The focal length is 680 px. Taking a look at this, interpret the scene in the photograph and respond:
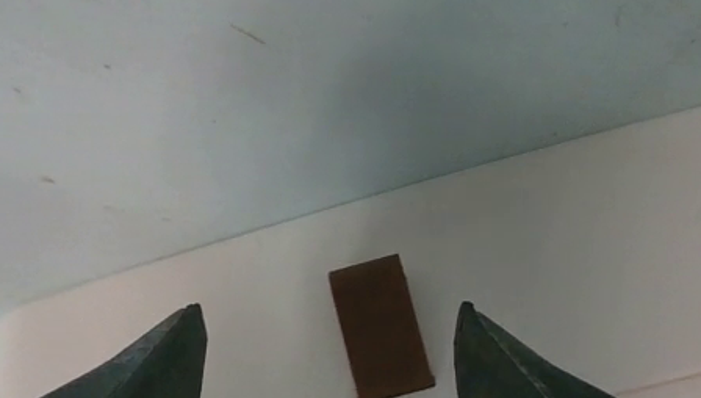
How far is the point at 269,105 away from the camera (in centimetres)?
16.8

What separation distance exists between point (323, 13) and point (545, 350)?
98 mm

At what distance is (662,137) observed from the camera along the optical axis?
196 mm

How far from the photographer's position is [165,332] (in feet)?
0.373

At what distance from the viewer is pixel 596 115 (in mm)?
194

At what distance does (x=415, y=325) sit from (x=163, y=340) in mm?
81

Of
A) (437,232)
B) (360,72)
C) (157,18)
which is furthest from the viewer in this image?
(437,232)

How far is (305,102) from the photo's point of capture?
16.9 centimetres

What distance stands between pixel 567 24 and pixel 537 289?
6.6cm

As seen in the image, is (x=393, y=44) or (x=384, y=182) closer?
(x=393, y=44)

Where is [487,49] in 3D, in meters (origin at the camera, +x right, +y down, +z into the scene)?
(0.033, -0.036, 0.166)

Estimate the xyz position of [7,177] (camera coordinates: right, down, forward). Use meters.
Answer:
(-0.088, -0.005, 0.170)

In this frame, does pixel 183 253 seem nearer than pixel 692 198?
No

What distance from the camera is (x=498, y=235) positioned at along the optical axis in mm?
188

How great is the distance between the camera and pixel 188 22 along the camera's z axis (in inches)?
5.69

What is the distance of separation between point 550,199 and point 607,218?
0.054 feet

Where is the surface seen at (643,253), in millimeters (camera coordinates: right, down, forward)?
(76, 14, 176)

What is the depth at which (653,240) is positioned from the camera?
6.96 inches

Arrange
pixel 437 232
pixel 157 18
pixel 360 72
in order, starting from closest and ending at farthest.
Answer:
pixel 157 18 → pixel 360 72 → pixel 437 232

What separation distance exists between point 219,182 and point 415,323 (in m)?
0.066

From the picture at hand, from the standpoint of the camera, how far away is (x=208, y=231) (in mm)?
204
